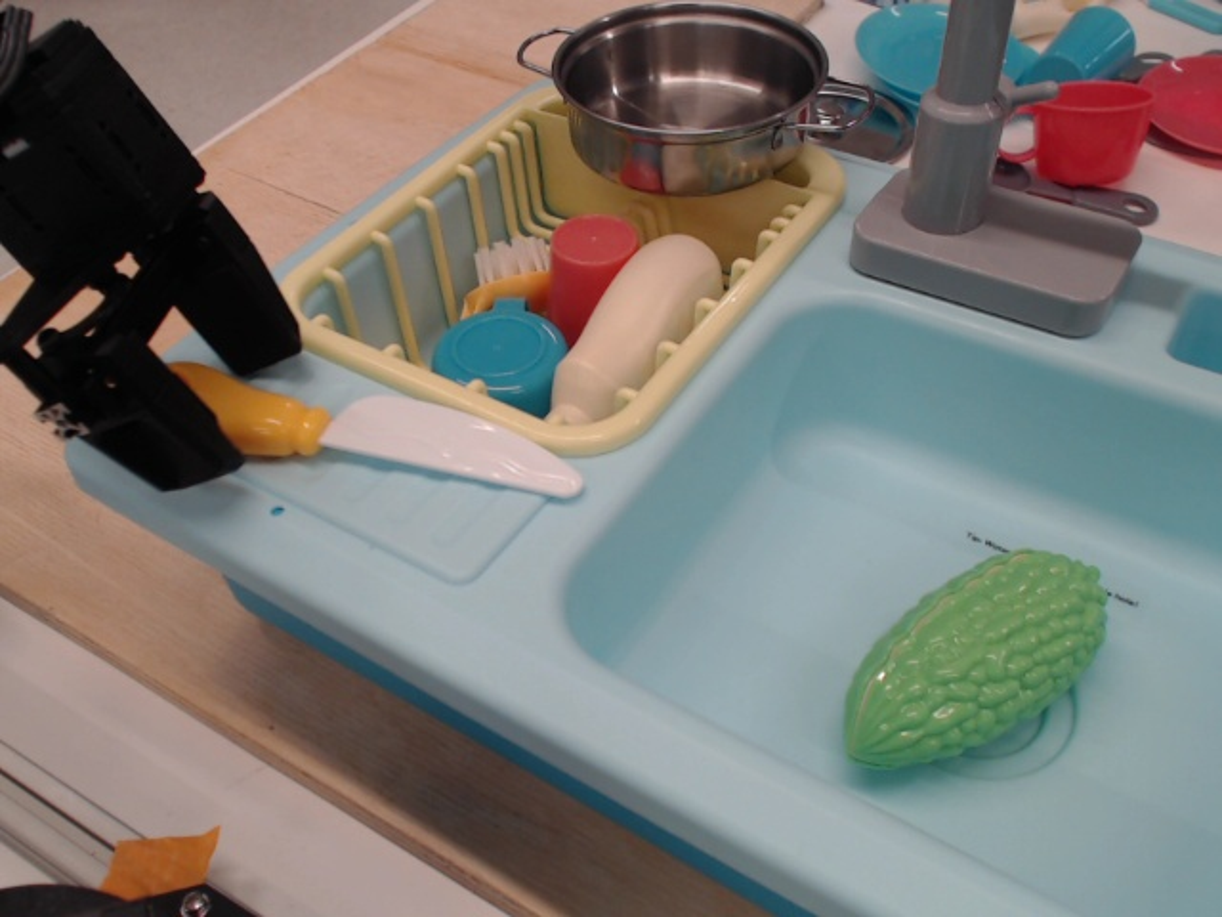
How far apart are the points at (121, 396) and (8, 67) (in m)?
0.080
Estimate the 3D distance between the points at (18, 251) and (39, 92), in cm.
4.8
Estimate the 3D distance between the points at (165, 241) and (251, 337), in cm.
3.8
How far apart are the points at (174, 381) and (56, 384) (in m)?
0.029
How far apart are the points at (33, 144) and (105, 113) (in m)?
0.018
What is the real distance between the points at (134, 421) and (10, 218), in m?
0.058
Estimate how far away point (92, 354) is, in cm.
28.2
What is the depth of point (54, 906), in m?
0.267
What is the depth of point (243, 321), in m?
0.354
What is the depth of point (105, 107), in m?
0.277
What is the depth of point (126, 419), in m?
0.308
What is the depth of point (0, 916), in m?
0.265
